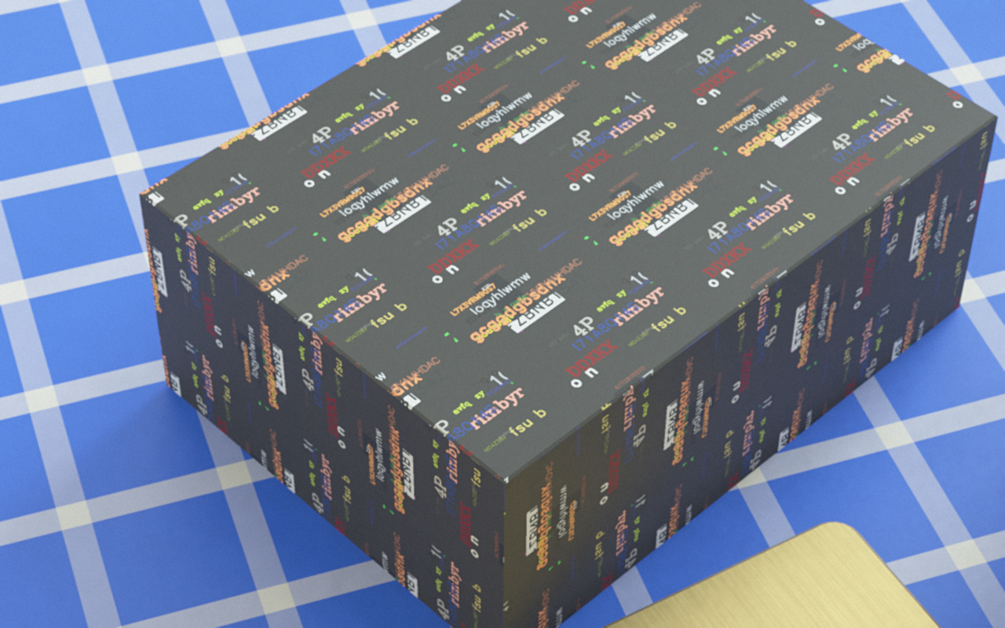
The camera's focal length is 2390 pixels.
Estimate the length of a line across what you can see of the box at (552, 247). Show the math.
Physical size ≈ 24.7 cm
Edge pixels: (271, 472), (837, 21)
Apparent size = √((837 − 271)² + (472 − 21)²) = 724 px
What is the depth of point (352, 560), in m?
0.777
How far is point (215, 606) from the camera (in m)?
0.764
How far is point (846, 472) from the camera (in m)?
0.804
